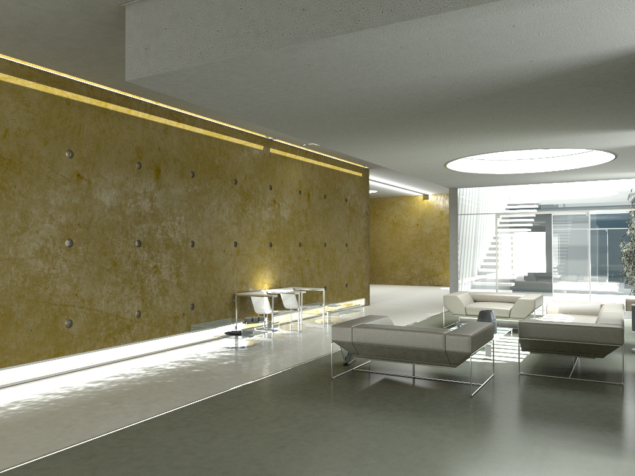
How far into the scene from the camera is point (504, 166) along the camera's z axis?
969 centimetres

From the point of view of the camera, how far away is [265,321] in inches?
316

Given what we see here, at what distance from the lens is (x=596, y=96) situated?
4771mm

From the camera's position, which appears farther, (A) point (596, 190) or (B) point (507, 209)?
(B) point (507, 209)

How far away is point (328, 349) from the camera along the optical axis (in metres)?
7.53

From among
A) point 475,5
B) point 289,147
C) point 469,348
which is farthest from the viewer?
point 289,147

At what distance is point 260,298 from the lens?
8.97 m

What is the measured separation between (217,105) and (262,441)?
294 cm

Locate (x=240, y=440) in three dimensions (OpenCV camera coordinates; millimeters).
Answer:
(-558, 1464, 3976)

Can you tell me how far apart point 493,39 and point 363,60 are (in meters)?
0.88

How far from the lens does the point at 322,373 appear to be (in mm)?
6088

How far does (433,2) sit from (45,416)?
4.30 meters

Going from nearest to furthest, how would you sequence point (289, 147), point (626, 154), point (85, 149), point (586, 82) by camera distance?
point (586, 82) → point (85, 149) → point (626, 154) → point (289, 147)

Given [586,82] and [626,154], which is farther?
[626,154]

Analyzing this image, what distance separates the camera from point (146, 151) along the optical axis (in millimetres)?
7160

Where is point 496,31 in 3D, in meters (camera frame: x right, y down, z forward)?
(1.09, -1.25, 3.34)

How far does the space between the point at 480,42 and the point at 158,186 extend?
16.4 ft

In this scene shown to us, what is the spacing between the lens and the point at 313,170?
433 inches

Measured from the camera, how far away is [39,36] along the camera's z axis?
4.95 m

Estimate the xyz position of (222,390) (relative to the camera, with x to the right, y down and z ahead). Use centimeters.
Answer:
(-93, 149, 538)

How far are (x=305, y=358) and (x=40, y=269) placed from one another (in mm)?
3212

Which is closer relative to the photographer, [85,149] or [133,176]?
[85,149]

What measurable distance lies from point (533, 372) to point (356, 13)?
14.9 ft
